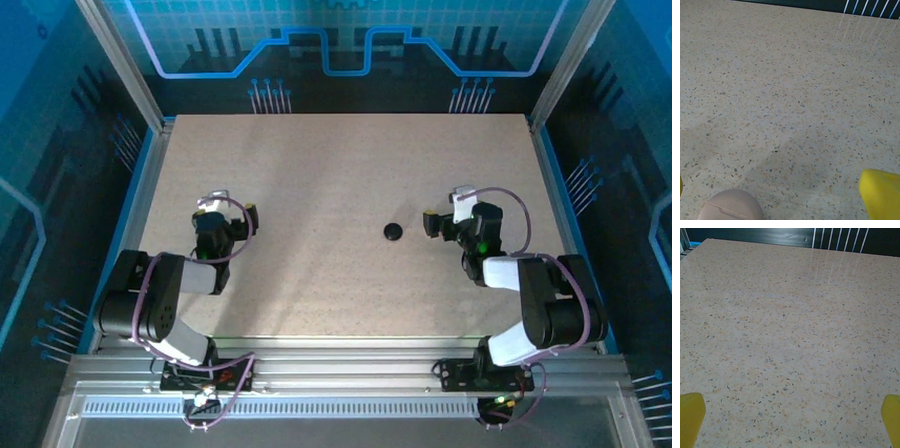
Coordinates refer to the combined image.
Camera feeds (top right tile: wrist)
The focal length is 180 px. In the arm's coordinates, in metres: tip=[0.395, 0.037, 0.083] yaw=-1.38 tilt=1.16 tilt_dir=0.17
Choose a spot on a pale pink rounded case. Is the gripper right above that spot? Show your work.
Pale pink rounded case: at (732, 207)
Going straight down, the gripper lands at: (766, 209)
Offset right in the picture ~ -0.026 m
Offset up in the picture ~ -0.003 m
Picture right, in the arm's axes = (cos(yaw), sin(yaw)) = (cos(-1.38), sin(-1.38)) = (0.190, -0.982)
Picture up, in the arm's axes = (-sin(yaw), cos(yaw)) = (0.982, 0.190)
Move = offset right * picture right + offset up * picture up = -0.026 * (0.190, -0.982) + (-0.003) * (0.982, 0.190) = (-0.008, 0.025) m
New position = tip + move = (0.395, 0.037) + (-0.008, 0.025) = (0.387, 0.062) m
Distance to move = sqrt((-0.008)**2 + 0.025**2) = 0.026 m
Lined up (within 0.02 m)? 0.026 >= 0.02, so no
